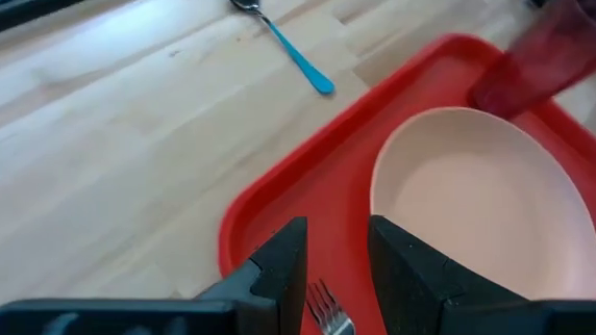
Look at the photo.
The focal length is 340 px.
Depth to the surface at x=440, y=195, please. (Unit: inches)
14.1
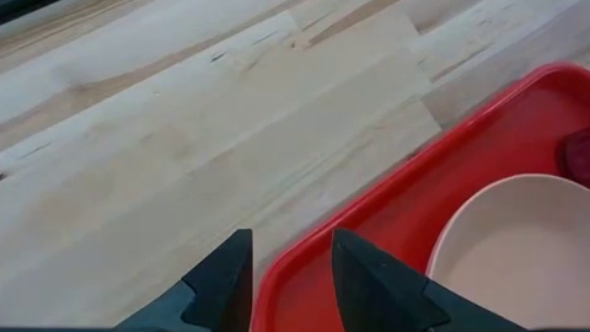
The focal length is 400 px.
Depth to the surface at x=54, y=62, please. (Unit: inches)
12.2
